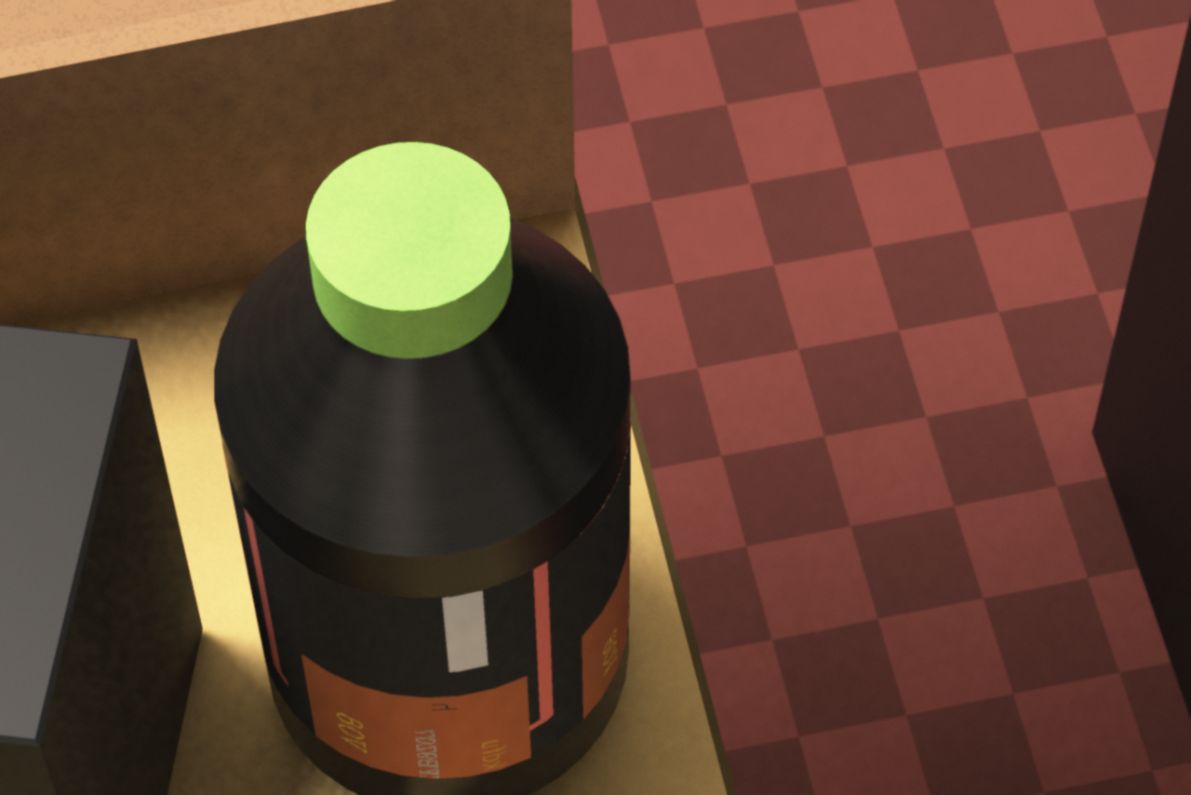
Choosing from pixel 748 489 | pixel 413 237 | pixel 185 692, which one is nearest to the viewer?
pixel 413 237

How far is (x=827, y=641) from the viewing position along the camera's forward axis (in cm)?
160.5

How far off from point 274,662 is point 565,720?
0.051 meters

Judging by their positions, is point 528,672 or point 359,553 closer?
point 359,553

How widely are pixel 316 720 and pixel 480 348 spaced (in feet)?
0.335

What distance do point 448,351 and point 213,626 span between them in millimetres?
133

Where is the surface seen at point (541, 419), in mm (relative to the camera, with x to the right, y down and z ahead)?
(-8, 3, 506)

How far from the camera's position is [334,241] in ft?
1.598

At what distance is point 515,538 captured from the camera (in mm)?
509

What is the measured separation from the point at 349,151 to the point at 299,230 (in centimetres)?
2.5

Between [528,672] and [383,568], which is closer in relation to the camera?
[383,568]

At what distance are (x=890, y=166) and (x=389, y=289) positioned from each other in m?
1.288

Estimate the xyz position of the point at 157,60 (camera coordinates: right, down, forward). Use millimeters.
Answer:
(-77, -59, 585)

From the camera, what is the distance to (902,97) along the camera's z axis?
69.93 inches

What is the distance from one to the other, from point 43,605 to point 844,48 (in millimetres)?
1333

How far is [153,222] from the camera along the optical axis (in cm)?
62.5

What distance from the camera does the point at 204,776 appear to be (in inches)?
23.25

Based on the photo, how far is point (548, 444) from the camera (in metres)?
0.507

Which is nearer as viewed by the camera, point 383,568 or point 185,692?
point 383,568

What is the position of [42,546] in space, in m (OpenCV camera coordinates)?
(-0.084, 0.023, 0.502)

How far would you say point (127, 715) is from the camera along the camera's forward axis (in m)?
0.546

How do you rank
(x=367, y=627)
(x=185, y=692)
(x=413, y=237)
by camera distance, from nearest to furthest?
(x=413, y=237), (x=367, y=627), (x=185, y=692)

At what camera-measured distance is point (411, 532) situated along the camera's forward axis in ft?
1.657
